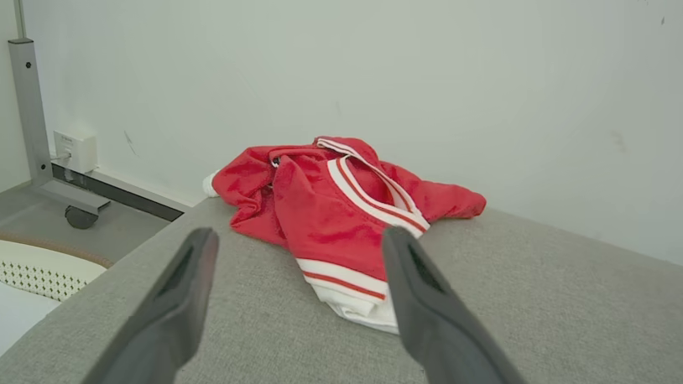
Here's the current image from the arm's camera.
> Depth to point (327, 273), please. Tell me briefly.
Measured from the camera, point (327, 273) is 26.7 centimeters away.
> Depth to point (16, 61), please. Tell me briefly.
Measured from the camera, point (16, 61) is 65.3 centimeters away.
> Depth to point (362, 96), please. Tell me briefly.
Measured from the camera, point (362, 96) is 66.4 centimeters away.
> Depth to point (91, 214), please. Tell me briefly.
Measured from the camera, point (91, 214) is 78.8 centimeters away.
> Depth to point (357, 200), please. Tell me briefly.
Measured from the camera, point (357, 200) is 31.5 centimeters away.
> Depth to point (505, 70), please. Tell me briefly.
Measured from the camera, point (505, 70) is 60.1 centimeters away.
